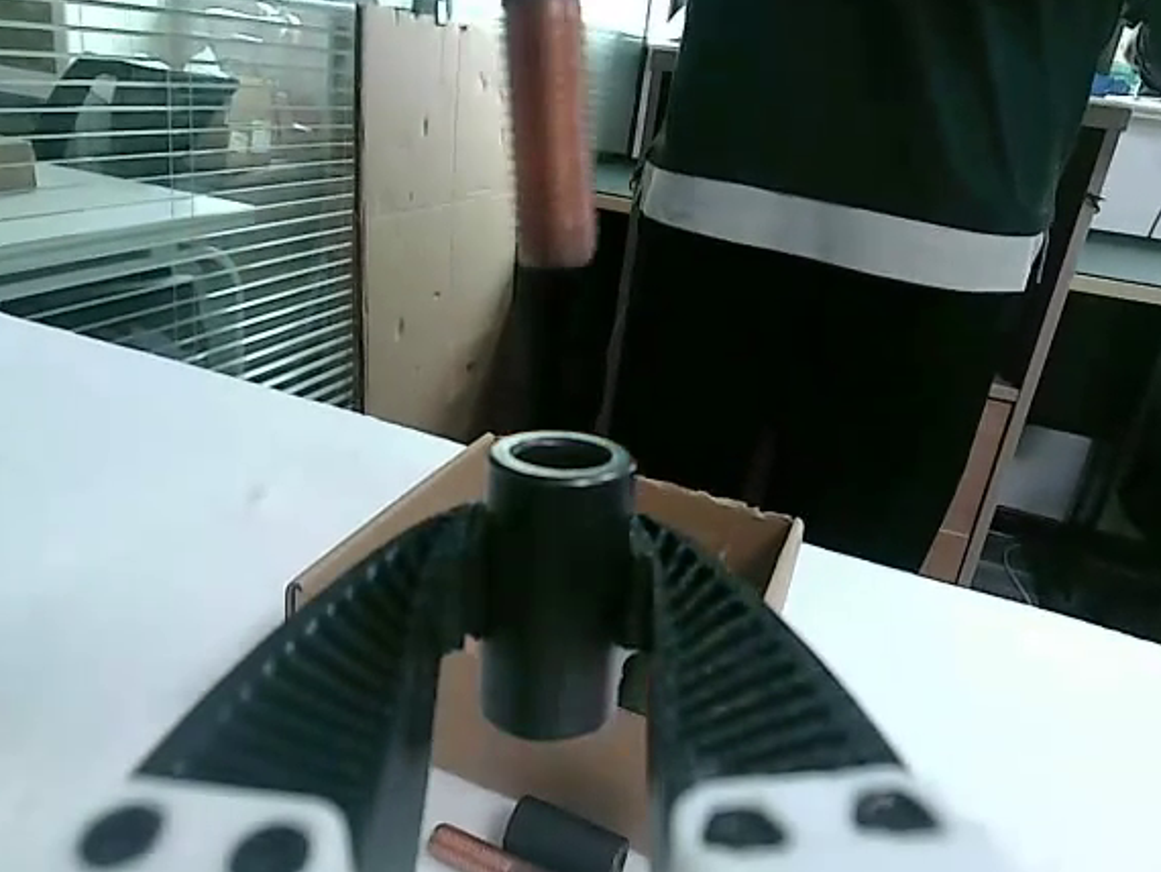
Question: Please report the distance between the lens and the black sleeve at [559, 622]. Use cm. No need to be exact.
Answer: ~13 cm.

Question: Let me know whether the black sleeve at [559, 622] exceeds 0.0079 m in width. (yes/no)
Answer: Yes.

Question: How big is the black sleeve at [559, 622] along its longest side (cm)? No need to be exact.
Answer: ~5 cm.

